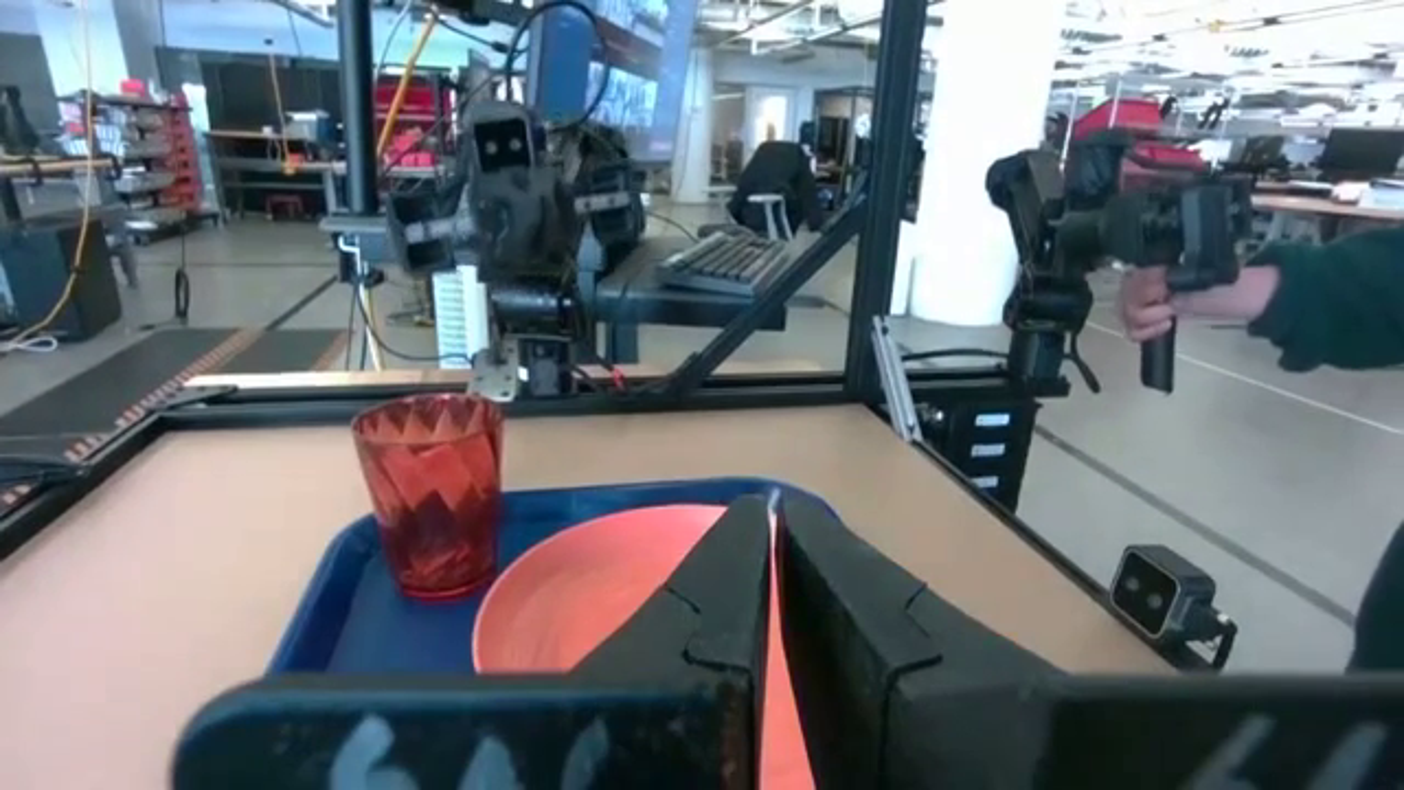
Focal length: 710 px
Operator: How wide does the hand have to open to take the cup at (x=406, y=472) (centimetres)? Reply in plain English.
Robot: For the cup at (x=406, y=472), the width is 8.5 centimetres.
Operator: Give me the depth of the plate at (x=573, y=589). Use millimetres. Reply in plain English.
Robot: In camera coordinates, the plate at (x=573, y=589) has a depth of 491 millimetres.
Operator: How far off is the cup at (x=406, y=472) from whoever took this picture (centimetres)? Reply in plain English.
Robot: The cup at (x=406, y=472) has a depth from the camera of 46.7 centimetres.
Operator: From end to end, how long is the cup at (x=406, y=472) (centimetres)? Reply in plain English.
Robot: In the real world, the longest dimension of the cup at (x=406, y=472) is about 14.6 centimetres.
